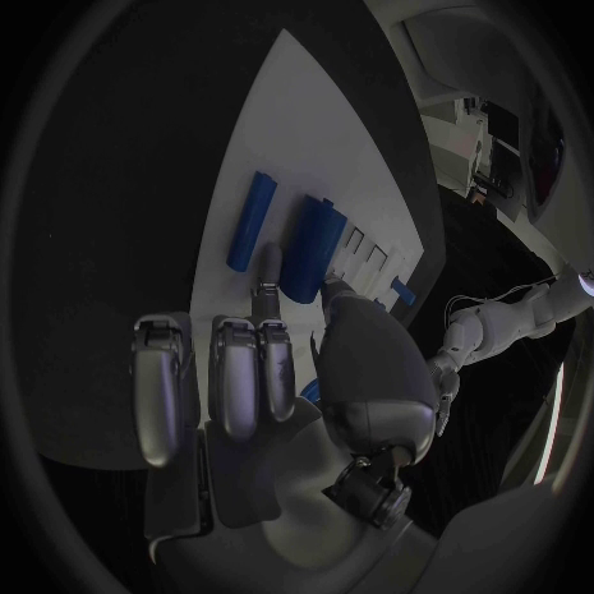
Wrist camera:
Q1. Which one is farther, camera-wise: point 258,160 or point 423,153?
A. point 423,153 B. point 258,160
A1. A

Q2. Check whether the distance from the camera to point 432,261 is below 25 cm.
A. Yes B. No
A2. B

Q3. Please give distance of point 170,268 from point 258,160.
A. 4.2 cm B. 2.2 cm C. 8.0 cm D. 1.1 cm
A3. C

